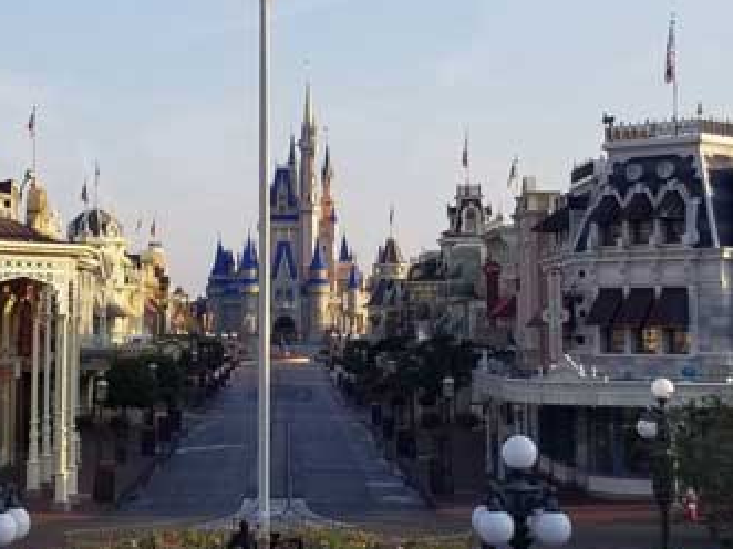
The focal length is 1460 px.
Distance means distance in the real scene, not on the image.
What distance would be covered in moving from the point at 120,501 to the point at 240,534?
56.1 feet

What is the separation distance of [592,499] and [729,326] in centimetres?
632

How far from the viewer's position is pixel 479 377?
5153 centimetres

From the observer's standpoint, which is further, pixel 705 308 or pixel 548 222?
pixel 548 222

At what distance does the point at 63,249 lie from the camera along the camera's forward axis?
40338 millimetres

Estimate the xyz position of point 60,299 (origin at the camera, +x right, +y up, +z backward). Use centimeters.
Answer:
(-861, -71, -4102)

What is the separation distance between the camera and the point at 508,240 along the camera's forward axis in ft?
254

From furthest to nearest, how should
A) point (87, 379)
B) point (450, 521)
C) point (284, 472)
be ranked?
1. point (87, 379)
2. point (284, 472)
3. point (450, 521)

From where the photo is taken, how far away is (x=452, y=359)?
64.8m

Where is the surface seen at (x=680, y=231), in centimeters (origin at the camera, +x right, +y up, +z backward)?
(923, 128, -4317)

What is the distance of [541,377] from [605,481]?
349 centimetres

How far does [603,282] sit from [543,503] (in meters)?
30.3

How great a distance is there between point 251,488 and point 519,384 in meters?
8.82

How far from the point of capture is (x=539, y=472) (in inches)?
1803

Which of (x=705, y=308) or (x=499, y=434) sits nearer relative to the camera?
(x=705, y=308)

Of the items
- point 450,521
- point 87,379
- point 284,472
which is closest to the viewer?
point 450,521

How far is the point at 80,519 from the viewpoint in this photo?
37.5m

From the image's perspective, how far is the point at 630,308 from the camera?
42.8 metres

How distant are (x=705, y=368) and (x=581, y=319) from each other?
178 inches

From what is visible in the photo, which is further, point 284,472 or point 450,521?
point 284,472

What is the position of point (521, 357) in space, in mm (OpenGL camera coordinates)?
(6049, -3228, -57548)

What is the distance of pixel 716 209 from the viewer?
1695 inches

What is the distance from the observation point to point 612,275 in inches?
1737
